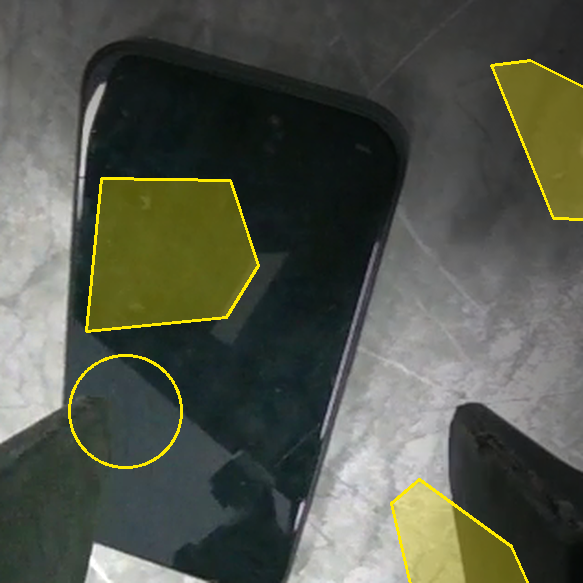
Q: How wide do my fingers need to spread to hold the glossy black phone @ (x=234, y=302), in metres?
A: About 0.070 meters across.
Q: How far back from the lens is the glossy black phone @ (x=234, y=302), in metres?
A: That's 0.187 meters.
